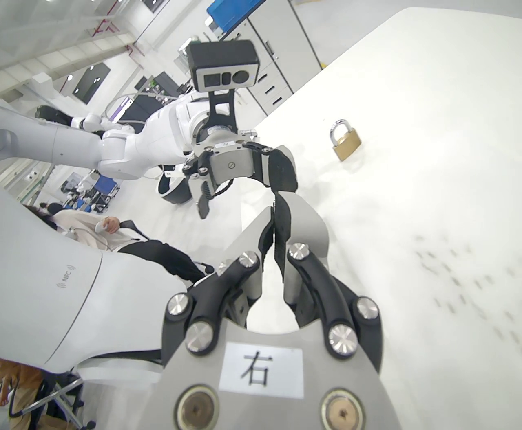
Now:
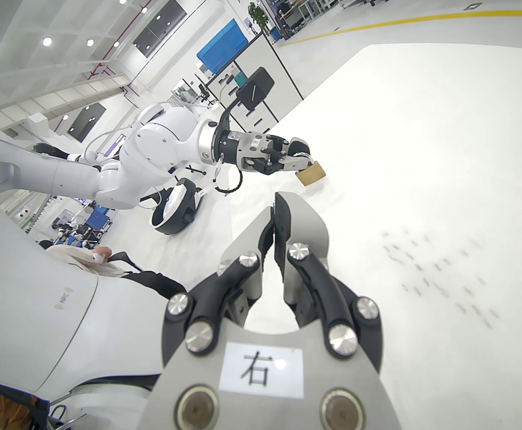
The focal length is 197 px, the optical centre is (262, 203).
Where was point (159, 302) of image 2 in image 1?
[164, 277]
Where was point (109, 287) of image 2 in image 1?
[113, 264]
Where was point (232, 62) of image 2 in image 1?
[245, 19]
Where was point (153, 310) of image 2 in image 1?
[157, 285]
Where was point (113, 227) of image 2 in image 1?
[120, 192]
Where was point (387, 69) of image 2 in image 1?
[430, 39]
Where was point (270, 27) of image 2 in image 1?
out of view
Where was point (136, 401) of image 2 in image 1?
[142, 374]
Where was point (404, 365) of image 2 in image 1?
[422, 384]
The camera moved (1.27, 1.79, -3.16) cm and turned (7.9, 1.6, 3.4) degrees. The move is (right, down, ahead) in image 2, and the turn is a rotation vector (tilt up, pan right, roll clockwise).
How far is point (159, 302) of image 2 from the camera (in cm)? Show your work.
In image 1: (164, 277)
Lens distortion: too large to triangulate
Depth: about 44.1 cm
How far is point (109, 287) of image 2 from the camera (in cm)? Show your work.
In image 1: (113, 264)
Lens distortion: too large to triangulate
Depth: about 37.8 cm
